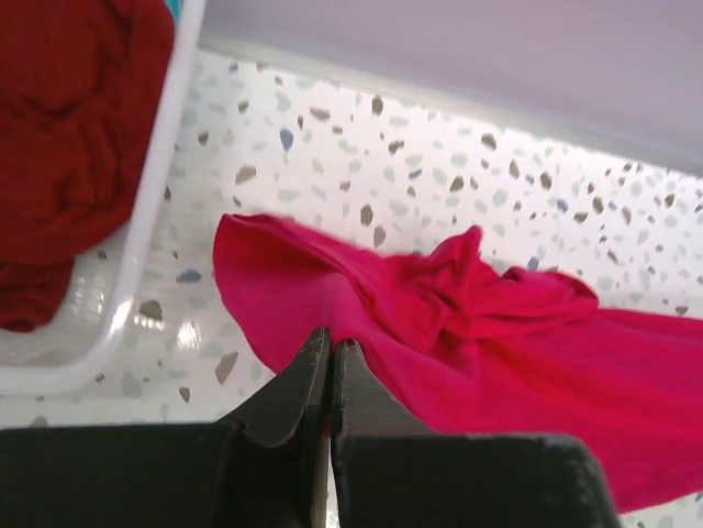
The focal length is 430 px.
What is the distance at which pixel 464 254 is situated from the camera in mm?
363

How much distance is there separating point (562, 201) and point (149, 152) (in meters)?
0.412

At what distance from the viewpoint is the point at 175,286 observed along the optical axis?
1.139 ft

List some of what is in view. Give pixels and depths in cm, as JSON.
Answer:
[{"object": "dark red t-shirt", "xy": [66, 144], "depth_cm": 29.3}, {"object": "basket", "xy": [148, 226], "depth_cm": 25.4}]

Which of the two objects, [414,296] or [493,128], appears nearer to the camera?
[414,296]

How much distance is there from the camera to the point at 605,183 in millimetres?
494

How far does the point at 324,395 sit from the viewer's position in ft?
0.308

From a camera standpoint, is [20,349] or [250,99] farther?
[250,99]

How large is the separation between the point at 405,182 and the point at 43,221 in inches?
11.74

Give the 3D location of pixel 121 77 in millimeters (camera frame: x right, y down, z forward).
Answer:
(-162, -130, 290)

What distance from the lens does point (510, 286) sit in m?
0.378

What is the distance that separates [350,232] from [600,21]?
0.941 ft

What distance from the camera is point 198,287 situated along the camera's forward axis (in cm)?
35.2

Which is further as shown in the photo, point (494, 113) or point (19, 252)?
point (494, 113)

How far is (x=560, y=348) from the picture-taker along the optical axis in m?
0.390

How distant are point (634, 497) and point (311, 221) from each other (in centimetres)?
38.1

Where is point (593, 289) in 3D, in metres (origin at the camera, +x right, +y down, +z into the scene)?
(0.232, 0.022, 0.419)

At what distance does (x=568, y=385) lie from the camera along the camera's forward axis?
1.224 ft
